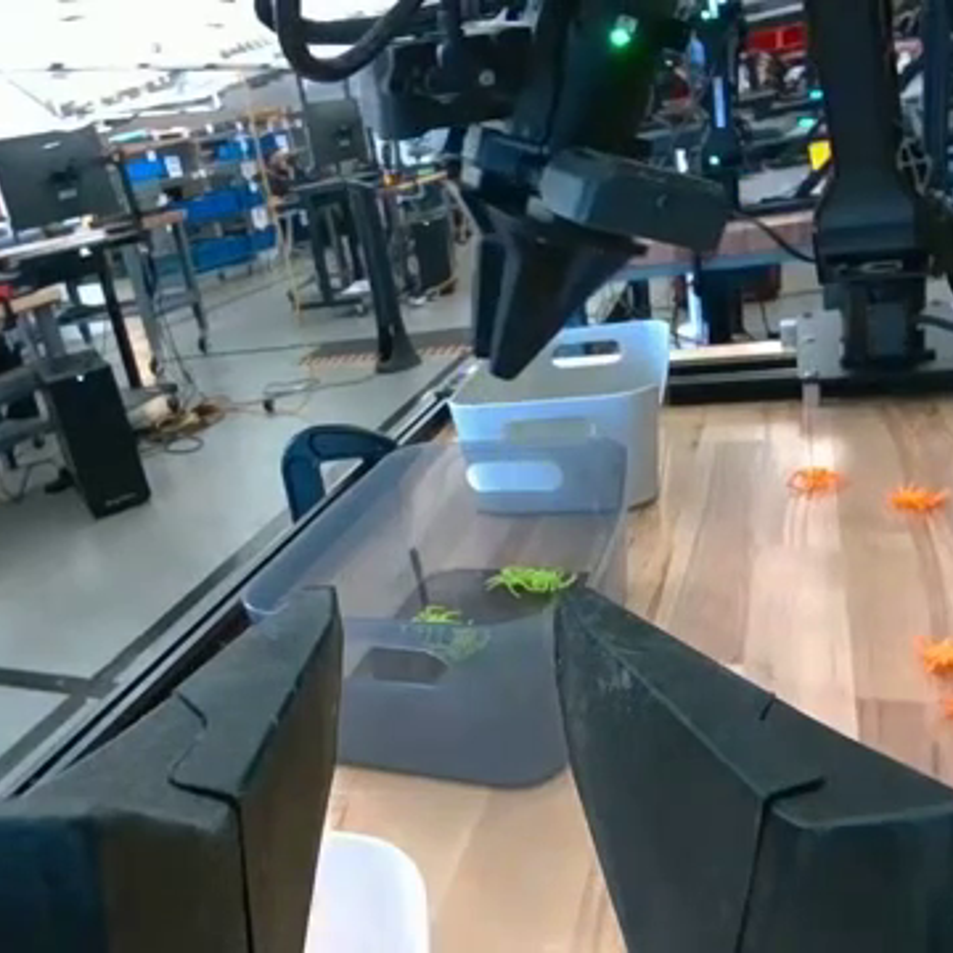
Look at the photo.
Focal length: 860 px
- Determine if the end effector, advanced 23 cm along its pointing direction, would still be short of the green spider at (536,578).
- Yes
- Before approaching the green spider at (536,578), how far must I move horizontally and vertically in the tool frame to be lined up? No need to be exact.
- Right 0.08 m; down 0.16 m
